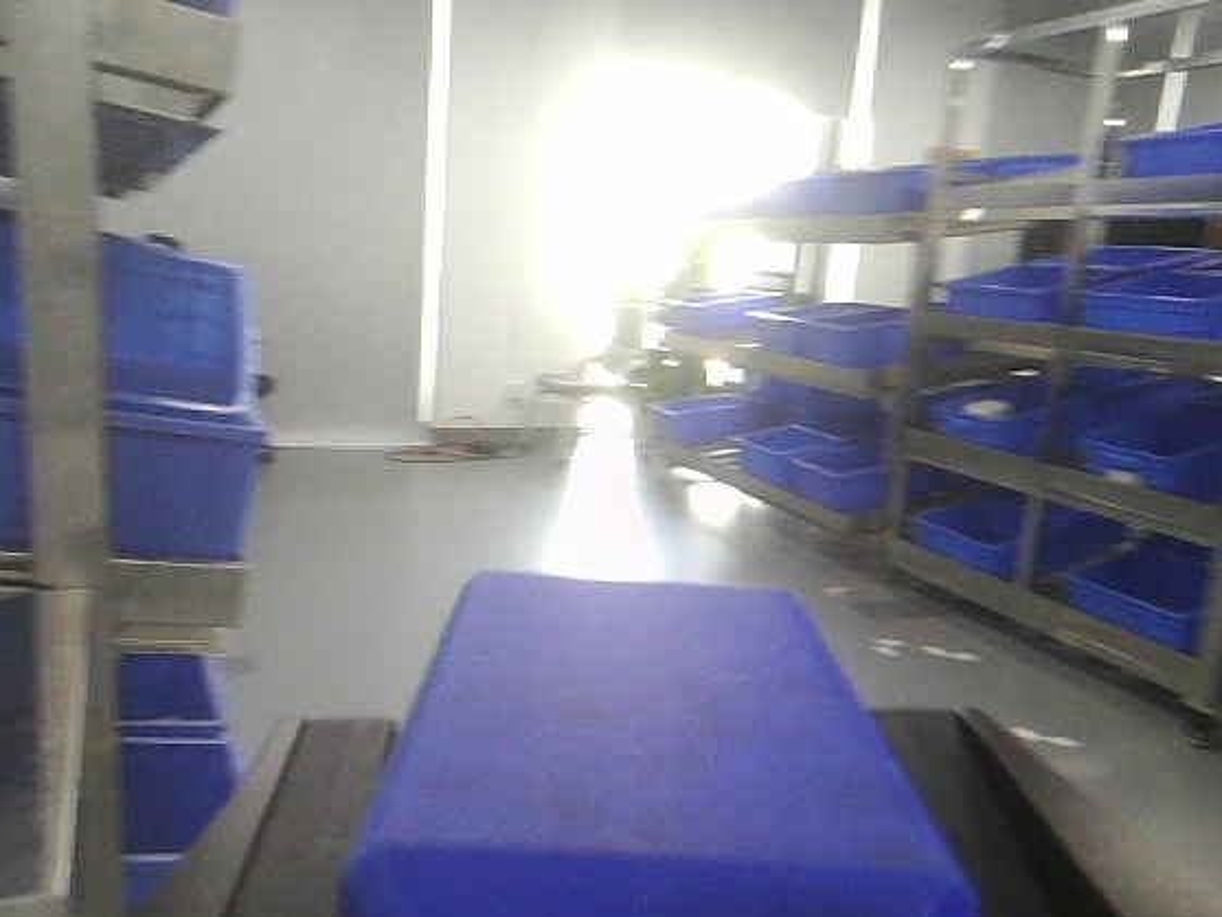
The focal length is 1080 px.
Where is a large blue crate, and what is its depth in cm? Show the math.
Position in the image: (646, 834)
Edges: (367, 812), (924, 812)
Size in the image = 924 - 367 = 557 px
Physical size ≈ 3.9 cm
Depth = focal length · physical size / size in the image = 1080 · 3.9 / 557 = 7.6 cm
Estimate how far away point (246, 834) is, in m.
0.092
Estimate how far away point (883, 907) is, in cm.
7.0
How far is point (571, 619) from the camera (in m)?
0.105
